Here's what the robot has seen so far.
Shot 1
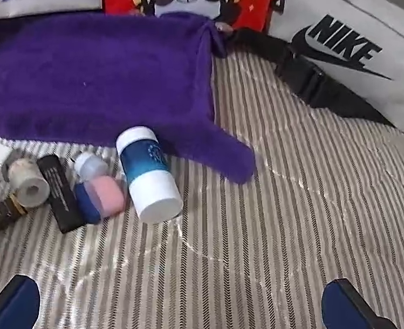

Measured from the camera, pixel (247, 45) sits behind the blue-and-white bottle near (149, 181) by nineteen centimetres.
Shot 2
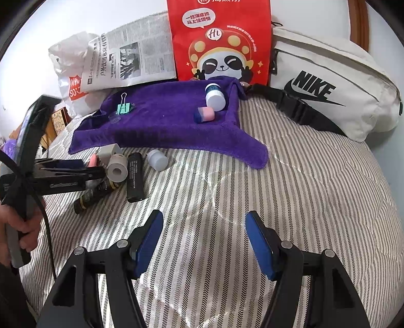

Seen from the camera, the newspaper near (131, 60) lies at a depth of thirty-two centimetres.
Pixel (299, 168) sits eighteen centimetres from the camera.
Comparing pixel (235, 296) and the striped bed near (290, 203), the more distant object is the striped bed near (290, 203).
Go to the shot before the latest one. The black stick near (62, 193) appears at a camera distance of twenty-five centimetres.
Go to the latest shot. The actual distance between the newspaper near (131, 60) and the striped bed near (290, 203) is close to forty-seven centimetres.
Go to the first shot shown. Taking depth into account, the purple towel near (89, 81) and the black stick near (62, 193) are sixteen centimetres apart.
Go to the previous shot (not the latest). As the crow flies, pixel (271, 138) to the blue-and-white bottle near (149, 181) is fifteen centimetres.
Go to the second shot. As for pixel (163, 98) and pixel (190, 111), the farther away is pixel (163, 98).
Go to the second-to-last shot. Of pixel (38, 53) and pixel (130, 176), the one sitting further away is pixel (38, 53).
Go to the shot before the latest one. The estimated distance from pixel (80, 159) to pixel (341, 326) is twenty-four centimetres.
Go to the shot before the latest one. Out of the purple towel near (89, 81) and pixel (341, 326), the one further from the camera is the purple towel near (89, 81).
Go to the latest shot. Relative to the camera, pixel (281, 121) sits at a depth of twenty-six centimetres.
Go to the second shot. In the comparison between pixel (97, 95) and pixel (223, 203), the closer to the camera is pixel (223, 203).
